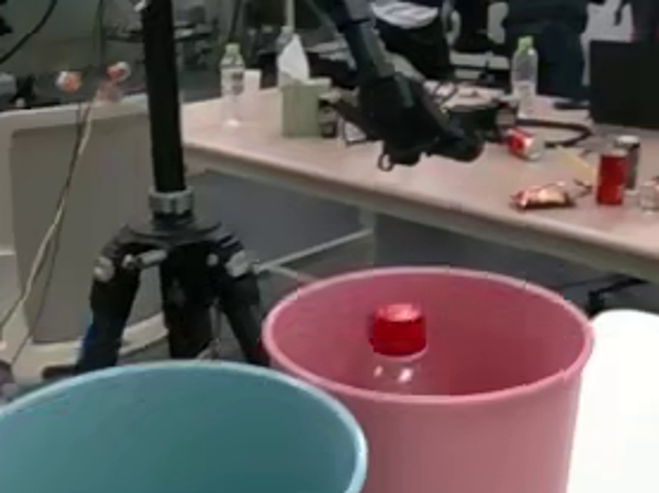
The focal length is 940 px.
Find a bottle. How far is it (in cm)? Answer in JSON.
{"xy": [400, 334], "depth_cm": 50.5}
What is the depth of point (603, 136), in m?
2.260
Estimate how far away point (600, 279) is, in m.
3.431
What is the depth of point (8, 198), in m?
1.837
